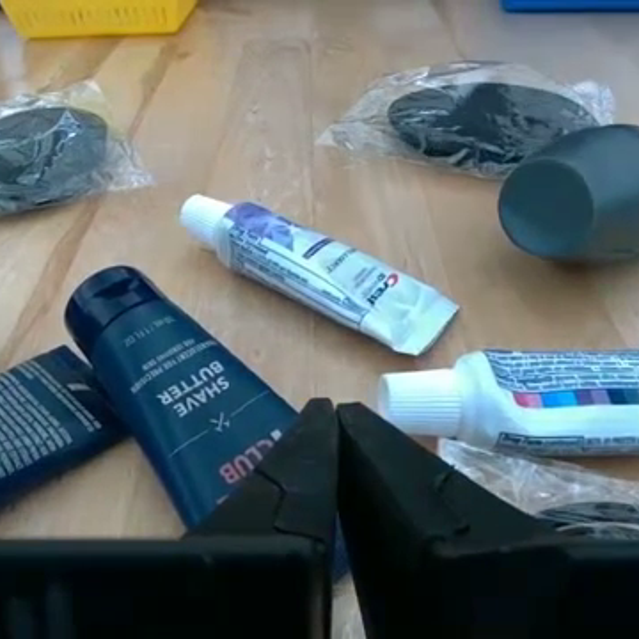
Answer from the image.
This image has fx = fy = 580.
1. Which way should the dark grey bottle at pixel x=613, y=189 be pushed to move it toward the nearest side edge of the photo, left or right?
right
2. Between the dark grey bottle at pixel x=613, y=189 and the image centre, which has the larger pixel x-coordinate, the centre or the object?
the object
